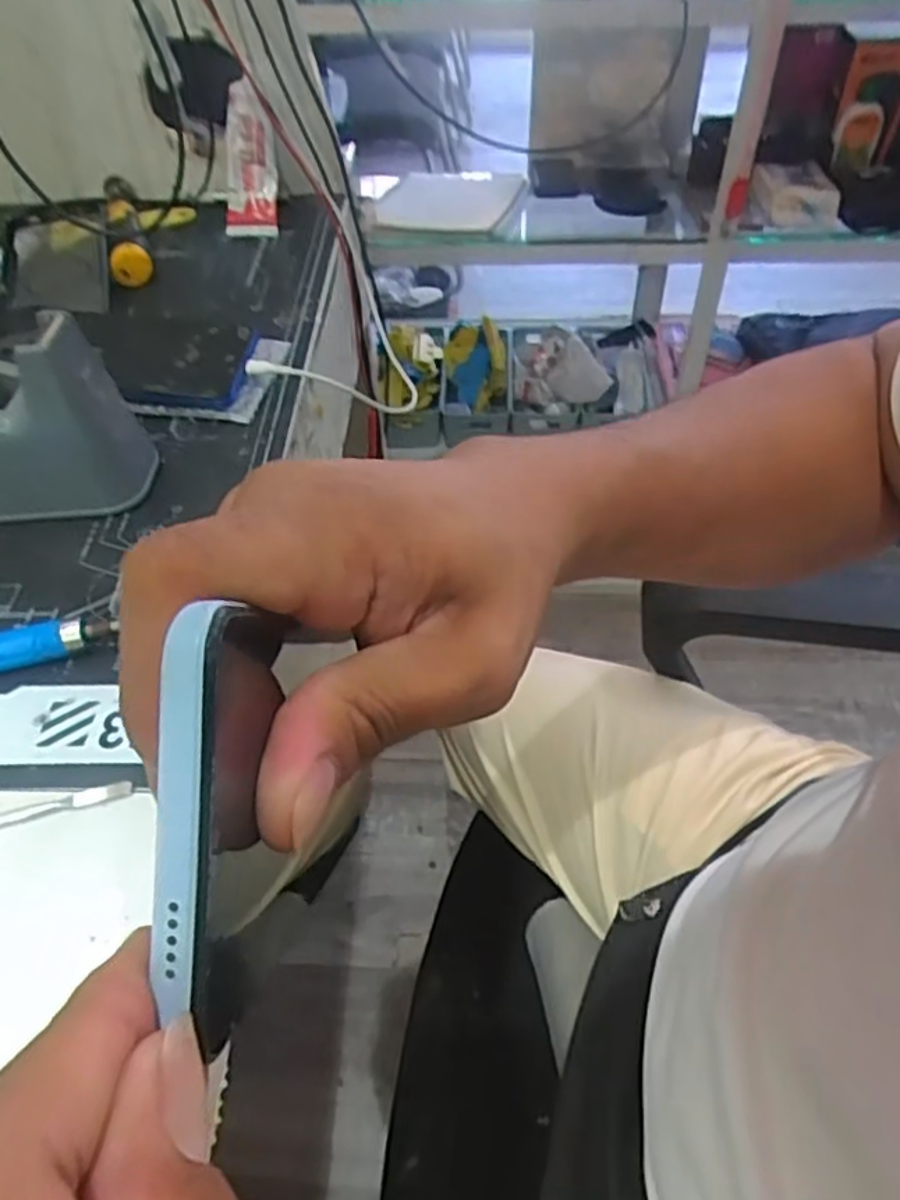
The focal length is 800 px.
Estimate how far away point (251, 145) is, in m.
0.637
